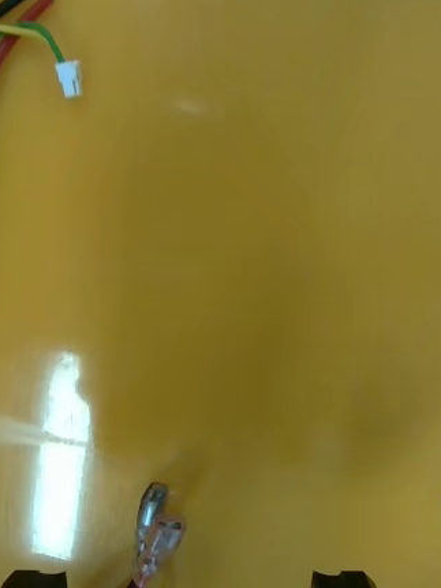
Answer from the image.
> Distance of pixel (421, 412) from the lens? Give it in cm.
12.1
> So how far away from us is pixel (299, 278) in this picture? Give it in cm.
11.2
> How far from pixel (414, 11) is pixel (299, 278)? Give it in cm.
5.1
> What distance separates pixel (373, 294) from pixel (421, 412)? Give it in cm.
3.1
